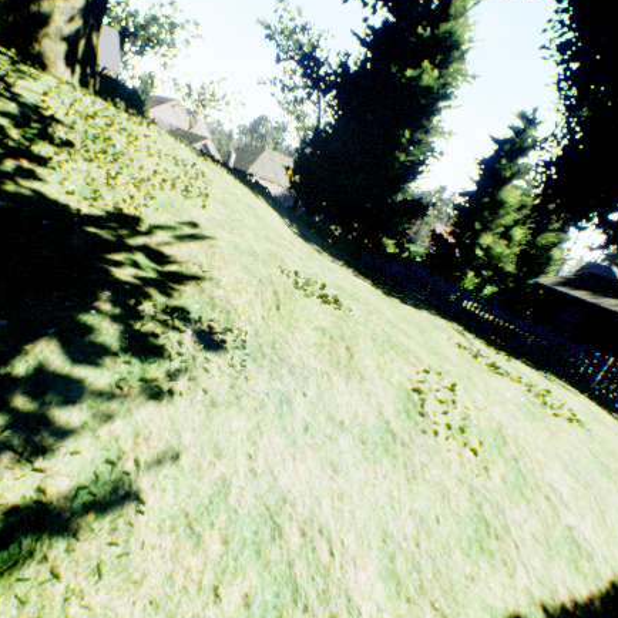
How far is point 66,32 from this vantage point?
10.4 metres

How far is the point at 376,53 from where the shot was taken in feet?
129

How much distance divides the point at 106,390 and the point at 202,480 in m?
1.30

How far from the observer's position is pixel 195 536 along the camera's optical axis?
3.90 meters

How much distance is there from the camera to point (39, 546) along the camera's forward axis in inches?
129

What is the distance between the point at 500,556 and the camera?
18.2 feet

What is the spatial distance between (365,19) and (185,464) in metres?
21.7

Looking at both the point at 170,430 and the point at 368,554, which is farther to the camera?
the point at 368,554

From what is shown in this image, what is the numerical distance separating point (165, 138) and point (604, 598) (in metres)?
12.6

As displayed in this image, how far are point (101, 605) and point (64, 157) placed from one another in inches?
291

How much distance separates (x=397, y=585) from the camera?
470 cm

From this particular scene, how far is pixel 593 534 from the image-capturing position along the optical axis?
6.75m

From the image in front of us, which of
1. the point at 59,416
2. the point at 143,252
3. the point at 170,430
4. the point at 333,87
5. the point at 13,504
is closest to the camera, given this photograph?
the point at 13,504

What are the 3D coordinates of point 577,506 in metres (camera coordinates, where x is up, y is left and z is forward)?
(-2.79, -3.75, 6.87)

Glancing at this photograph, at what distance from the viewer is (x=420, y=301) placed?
1538 centimetres

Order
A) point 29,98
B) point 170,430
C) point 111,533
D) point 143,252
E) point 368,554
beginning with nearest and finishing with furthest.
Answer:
point 111,533 → point 170,430 → point 368,554 → point 143,252 → point 29,98

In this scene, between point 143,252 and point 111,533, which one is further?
point 143,252

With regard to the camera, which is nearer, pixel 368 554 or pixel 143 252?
pixel 368 554

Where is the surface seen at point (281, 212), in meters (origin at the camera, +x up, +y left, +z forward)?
(3.26, 1.00, 15.33)

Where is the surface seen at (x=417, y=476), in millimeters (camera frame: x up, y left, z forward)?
(-2012, -1282, 5669)

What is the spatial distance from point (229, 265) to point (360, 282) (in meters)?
5.00

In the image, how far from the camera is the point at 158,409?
4.55m

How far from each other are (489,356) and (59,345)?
31.3ft
